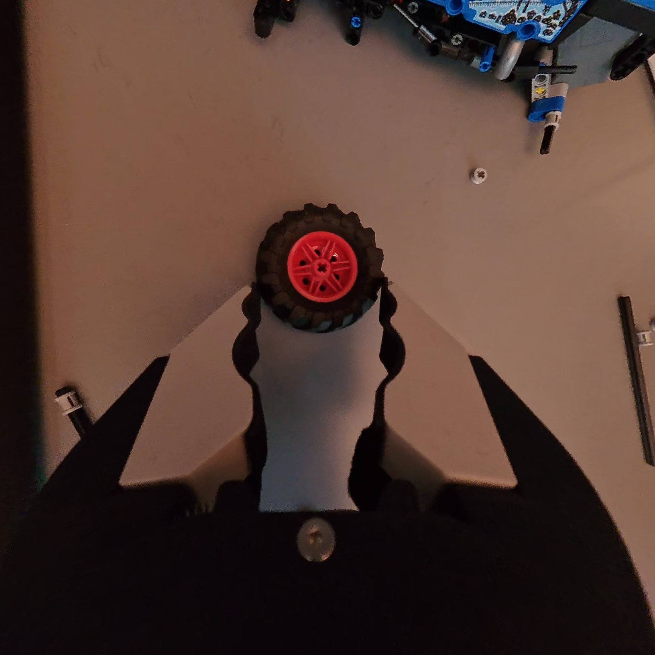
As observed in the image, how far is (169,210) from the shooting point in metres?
0.147

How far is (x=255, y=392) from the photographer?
0.080 m

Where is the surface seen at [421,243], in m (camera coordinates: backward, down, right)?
(-0.169, -0.044, 0.049)

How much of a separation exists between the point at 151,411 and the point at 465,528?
0.067 m

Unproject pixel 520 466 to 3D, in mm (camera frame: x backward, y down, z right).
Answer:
(-66, 27, 38)

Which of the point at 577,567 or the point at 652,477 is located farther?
the point at 652,477

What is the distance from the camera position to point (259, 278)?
0.134 m

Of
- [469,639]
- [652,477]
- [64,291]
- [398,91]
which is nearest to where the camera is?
[469,639]

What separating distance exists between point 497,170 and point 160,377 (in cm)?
19.3

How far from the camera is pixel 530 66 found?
15.8 centimetres

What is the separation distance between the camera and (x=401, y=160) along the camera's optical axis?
0.550 ft

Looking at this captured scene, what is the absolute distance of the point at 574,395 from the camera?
18.3 centimetres

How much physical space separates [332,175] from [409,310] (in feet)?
0.295

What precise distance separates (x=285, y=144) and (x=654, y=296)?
0.744 ft

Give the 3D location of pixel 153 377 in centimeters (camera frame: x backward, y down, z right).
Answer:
(-8.3, 1.3, -4.5)

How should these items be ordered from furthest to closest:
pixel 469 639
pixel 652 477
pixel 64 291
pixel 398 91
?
pixel 652 477, pixel 398 91, pixel 64 291, pixel 469 639

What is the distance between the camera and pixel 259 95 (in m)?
0.155

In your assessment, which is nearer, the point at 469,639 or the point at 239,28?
the point at 469,639

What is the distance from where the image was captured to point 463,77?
17.4 cm

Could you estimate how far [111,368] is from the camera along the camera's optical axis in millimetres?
142

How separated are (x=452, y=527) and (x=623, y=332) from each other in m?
0.203

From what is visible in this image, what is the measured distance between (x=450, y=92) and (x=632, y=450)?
0.223 m
